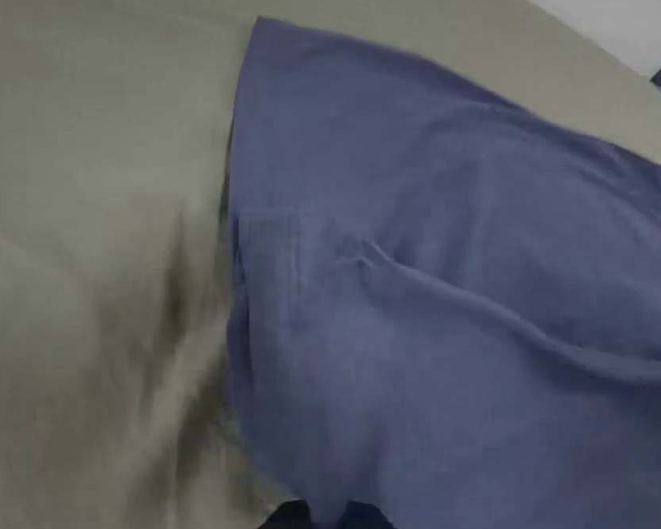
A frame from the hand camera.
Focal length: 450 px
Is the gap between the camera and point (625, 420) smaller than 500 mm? Yep
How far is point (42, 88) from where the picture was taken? 221 mm
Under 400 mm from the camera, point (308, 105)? Yep
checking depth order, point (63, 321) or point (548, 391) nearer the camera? Point (63, 321)
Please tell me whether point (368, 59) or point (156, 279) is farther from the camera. Point (368, 59)
